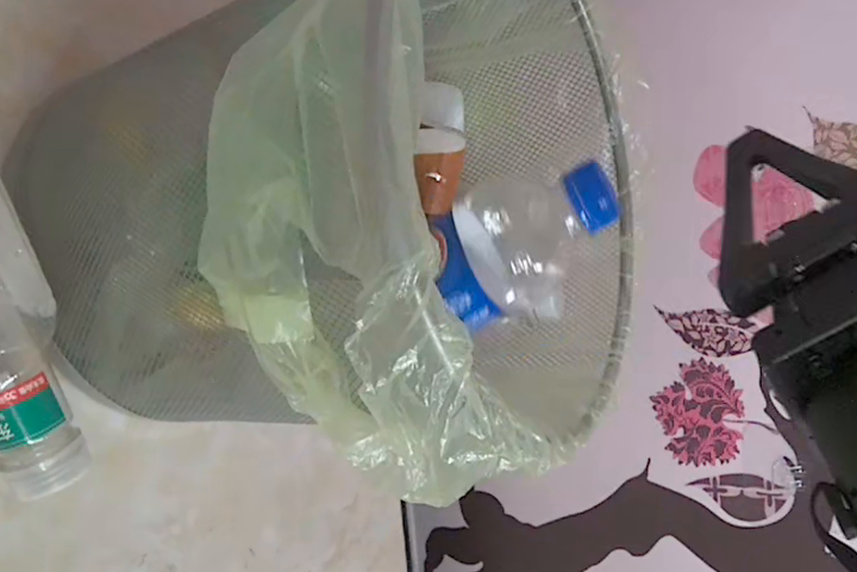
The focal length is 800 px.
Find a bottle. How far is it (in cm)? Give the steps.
Position in the image: (506, 236)
Edge pixels: (517, 179), (542, 320)
Size in the image = √((542 - 517)² + (320 - 179)²) = 143 px
True size ≈ 9.1 cm
Depth = focal length × true size / size in the image = 800 × 9.1 / 143 = 50.9 cm
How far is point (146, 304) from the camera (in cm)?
40.0
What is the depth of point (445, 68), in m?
0.504
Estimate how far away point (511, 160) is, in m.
0.528
